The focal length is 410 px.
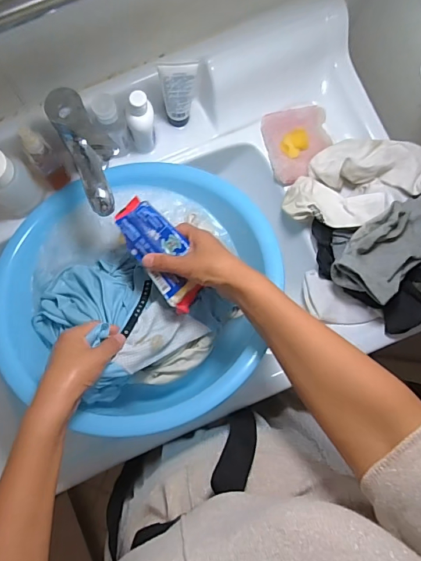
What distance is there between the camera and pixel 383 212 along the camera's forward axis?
1.843ft

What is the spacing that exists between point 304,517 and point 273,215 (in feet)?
1.581

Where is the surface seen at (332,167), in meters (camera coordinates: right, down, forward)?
(0.170, -0.159, 0.586)

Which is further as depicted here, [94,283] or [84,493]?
[84,493]

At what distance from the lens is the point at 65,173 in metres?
0.581

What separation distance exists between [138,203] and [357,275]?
0.294 meters

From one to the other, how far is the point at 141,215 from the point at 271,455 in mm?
309

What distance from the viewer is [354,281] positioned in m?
0.554

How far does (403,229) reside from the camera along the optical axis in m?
0.548

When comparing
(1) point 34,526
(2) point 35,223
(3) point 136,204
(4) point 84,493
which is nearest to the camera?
(1) point 34,526

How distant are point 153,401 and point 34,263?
10.16 inches

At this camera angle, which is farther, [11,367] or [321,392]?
[11,367]

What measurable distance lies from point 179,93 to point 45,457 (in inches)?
18.26

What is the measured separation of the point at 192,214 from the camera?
1.954ft

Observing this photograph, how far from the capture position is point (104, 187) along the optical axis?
0.484 meters

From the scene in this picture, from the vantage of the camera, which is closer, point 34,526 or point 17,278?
point 34,526

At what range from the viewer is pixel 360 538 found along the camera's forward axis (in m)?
0.226

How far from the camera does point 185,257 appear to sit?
0.472 metres

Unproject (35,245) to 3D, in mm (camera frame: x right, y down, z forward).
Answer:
(-252, -51, 564)

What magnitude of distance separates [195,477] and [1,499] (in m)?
0.188

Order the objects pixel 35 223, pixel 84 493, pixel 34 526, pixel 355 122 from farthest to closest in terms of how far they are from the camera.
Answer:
pixel 84 493
pixel 355 122
pixel 35 223
pixel 34 526

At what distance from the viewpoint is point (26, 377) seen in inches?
19.03

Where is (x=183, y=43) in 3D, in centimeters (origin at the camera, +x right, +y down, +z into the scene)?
(-3.8, -32.4, 55.4)
